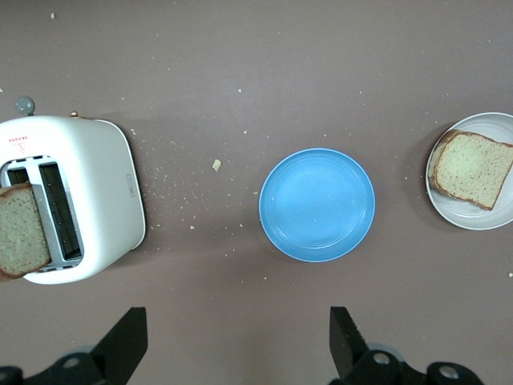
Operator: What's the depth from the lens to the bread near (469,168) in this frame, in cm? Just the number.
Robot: 51.2
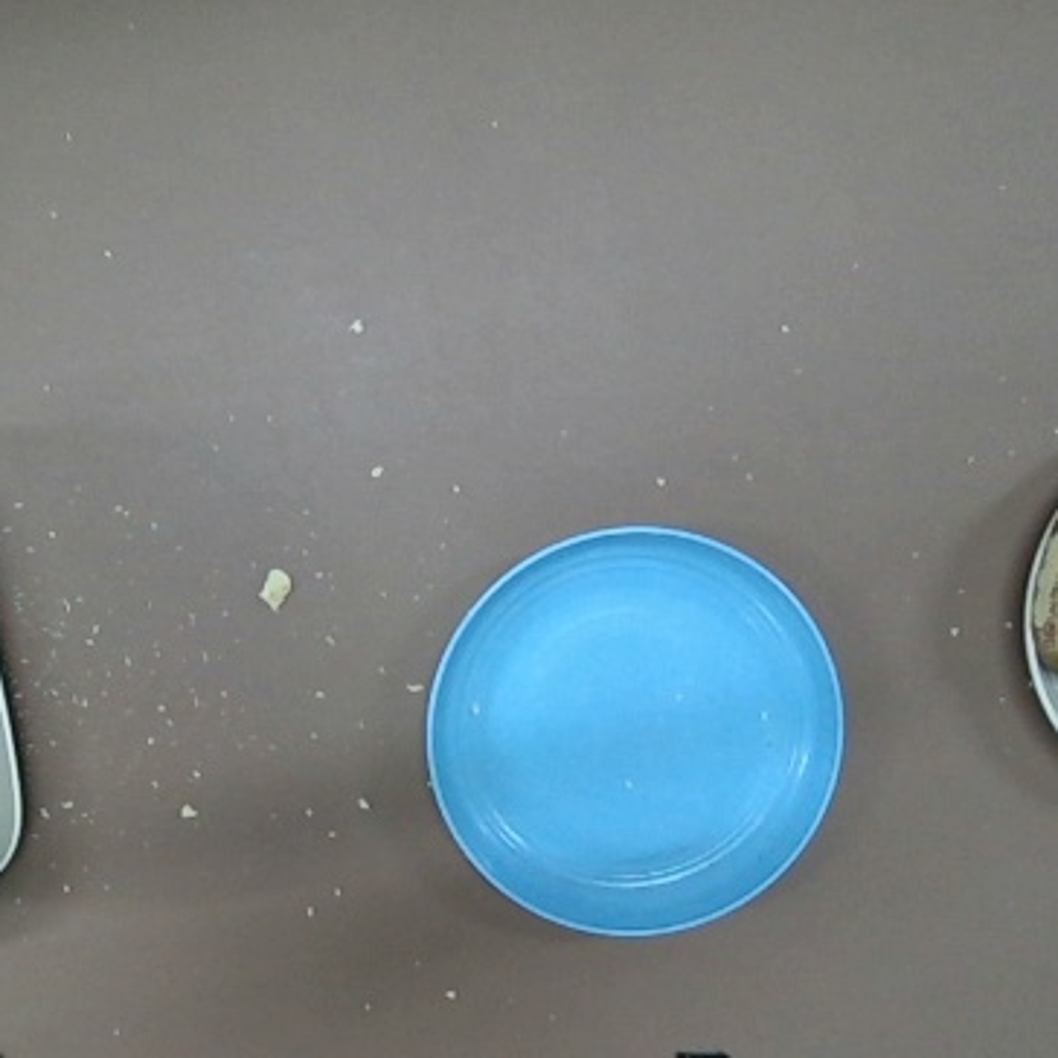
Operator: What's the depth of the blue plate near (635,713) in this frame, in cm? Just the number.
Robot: 55.3
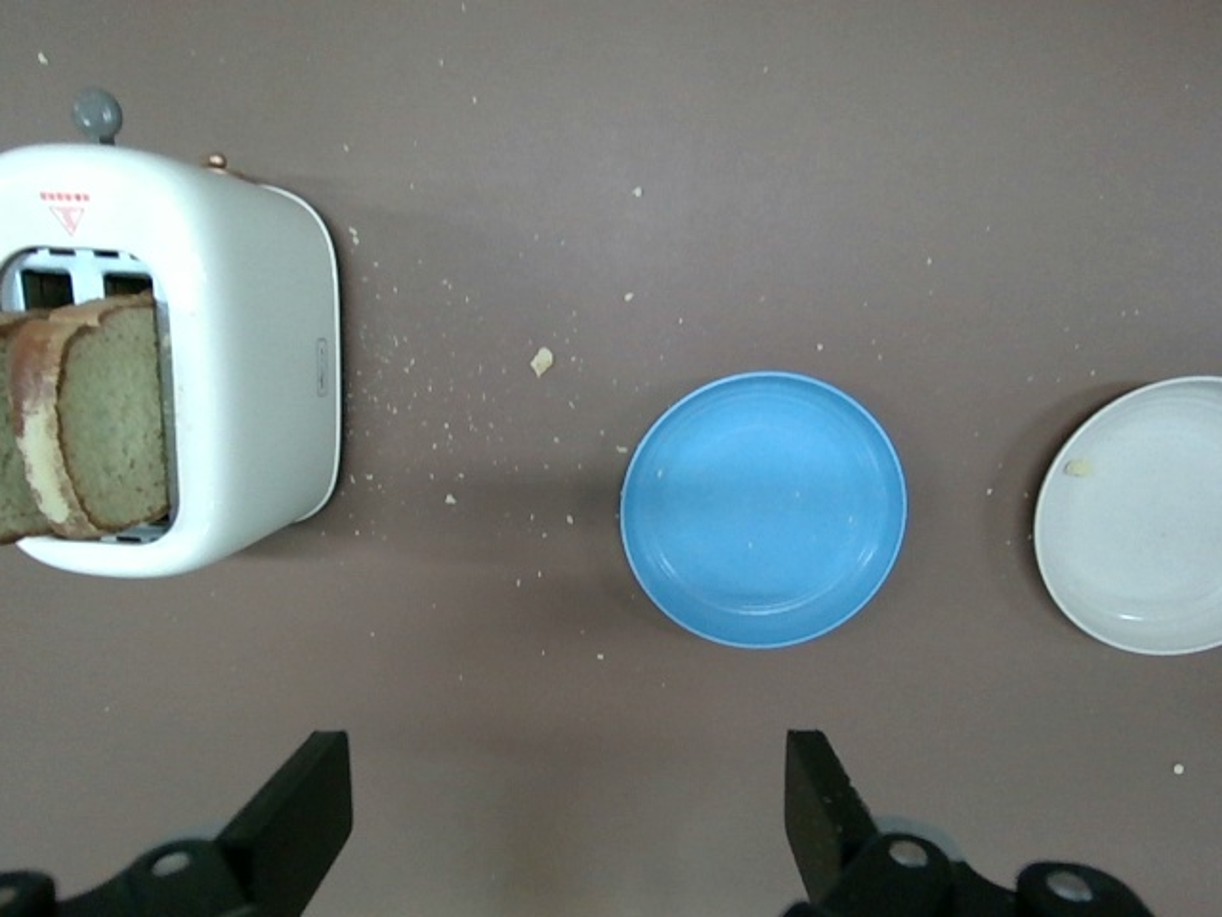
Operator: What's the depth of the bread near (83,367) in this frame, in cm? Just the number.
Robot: 32.0
